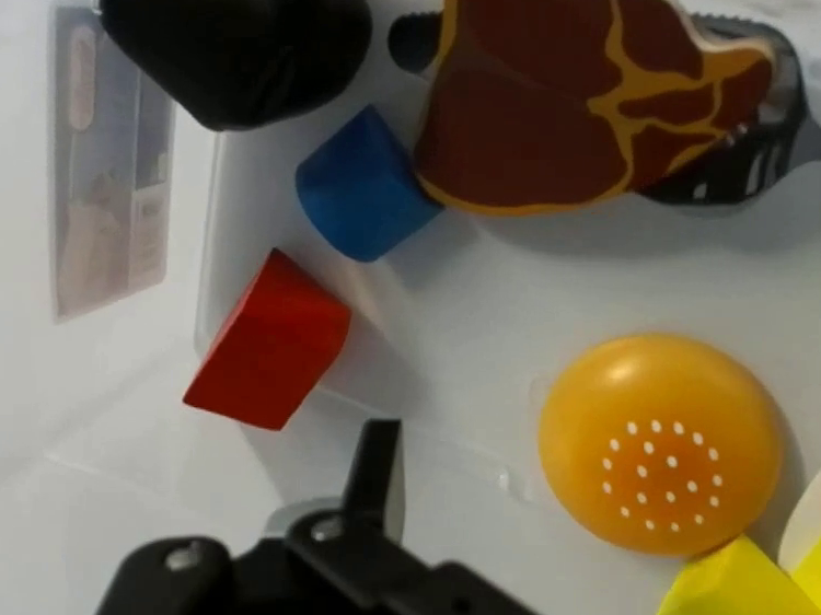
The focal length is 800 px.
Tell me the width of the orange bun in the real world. 7.1cm
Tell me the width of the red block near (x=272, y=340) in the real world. 3.4cm
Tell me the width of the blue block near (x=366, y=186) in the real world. 3.3cm
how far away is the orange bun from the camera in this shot 22.6cm
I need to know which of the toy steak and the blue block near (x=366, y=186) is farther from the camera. The blue block
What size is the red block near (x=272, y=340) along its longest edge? 4.9cm
